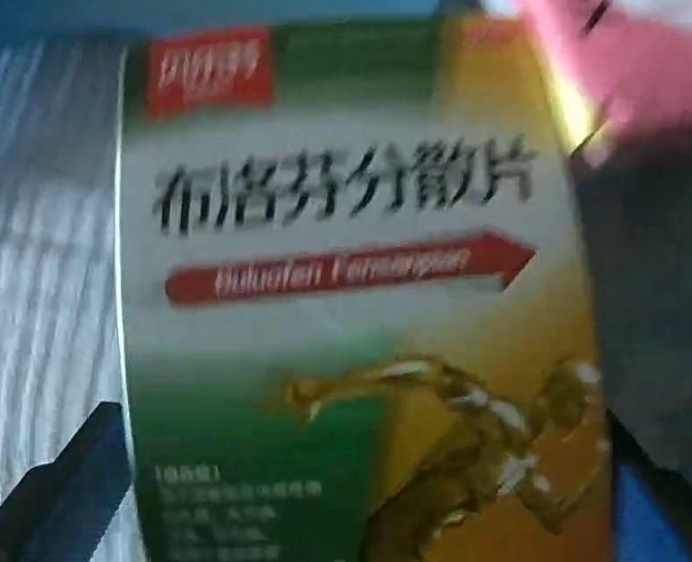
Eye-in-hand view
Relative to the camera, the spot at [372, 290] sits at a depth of 9.0 cm.
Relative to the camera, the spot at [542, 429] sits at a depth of 8.9 cm.
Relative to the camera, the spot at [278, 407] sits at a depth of 8.7 cm.
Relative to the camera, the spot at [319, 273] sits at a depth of 9.0 cm.
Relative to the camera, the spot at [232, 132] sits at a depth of 9.3 cm.
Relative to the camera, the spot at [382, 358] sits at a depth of 8.9 cm.
